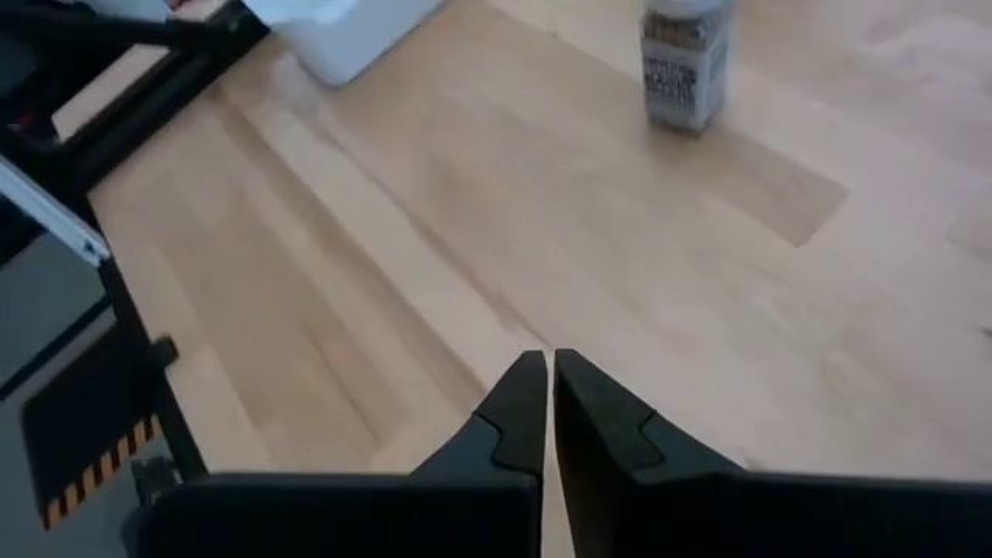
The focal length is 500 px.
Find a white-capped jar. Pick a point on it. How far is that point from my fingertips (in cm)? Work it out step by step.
Where the fingertips would meet: at (547, 367), depth ≈ 10.9 cm
White-capped jar: at (684, 24), depth ≈ 26.5 cm
Forward = object depth - fingertip depth = 26.5 - 10.9 = 15.6 cm
Right of the fingertips ≈ 8.8 cm
Down from the fingertips ≈ -15.6 cm
Distance = sqrt(forward^2 + right^2 + down^2) = sqrt(15.6^2 + 8.8^2 + (-15.6)^2) = 23.8 cm
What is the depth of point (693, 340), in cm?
28.5
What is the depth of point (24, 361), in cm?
171.2
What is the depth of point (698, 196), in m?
0.320
